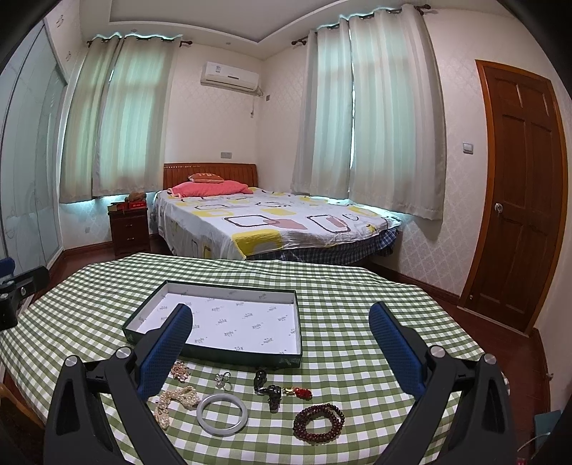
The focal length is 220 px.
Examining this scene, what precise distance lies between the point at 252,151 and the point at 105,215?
221.7cm

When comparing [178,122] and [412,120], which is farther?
[178,122]

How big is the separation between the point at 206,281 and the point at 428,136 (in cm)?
168.8

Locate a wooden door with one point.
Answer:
(522, 200)

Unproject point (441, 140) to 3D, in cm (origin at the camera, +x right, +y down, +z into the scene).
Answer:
(120.7, -77.7, 114.5)

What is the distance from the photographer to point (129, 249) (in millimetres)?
1947

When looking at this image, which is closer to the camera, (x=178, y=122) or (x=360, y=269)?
(x=360, y=269)

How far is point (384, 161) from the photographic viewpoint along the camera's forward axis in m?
1.539

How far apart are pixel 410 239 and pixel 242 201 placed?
1.433 metres

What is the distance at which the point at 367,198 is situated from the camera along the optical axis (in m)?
1.749

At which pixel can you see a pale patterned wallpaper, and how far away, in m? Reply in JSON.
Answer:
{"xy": [422, 236], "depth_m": 1.470}

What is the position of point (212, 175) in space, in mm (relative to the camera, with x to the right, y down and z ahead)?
(-759, -816, 2366)

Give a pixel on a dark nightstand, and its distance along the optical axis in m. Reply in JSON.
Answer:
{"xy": [129, 229], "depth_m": 1.903}

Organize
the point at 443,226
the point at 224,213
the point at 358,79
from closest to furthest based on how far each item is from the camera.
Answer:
the point at 224,213 → the point at 443,226 → the point at 358,79

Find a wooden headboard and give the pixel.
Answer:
[211,168]

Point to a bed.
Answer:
(272, 224)

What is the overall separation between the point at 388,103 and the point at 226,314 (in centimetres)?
189.8

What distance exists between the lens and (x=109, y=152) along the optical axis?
170.6 cm

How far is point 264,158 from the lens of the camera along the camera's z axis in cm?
294.2

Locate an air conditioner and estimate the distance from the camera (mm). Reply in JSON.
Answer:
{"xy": [230, 75], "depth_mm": 2279}

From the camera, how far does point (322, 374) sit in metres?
0.301

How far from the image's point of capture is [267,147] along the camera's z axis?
2.861 metres

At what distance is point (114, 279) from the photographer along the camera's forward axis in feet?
1.717
